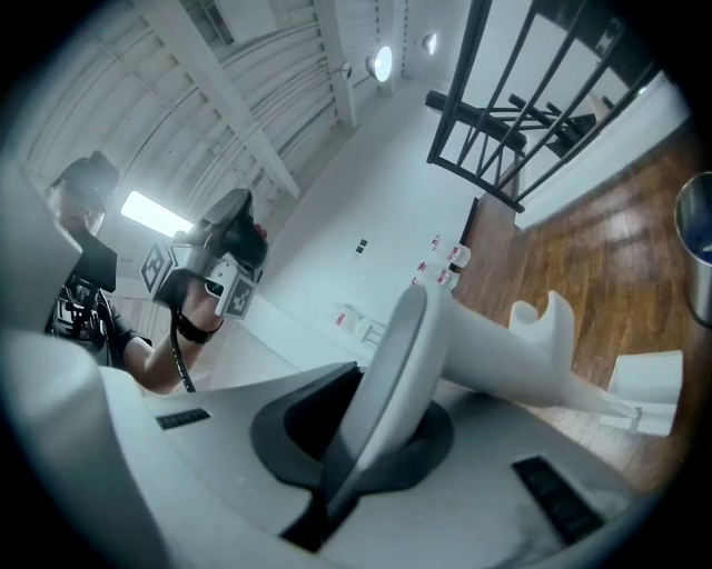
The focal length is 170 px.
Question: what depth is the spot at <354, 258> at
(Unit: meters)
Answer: 2.42

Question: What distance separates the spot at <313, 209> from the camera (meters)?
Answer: 2.54

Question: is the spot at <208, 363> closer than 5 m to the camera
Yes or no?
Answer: Yes.

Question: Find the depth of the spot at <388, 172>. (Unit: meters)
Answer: 2.50

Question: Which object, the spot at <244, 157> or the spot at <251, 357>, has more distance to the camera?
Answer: spot at <251, 357>

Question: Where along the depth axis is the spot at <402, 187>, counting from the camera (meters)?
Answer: 2.46

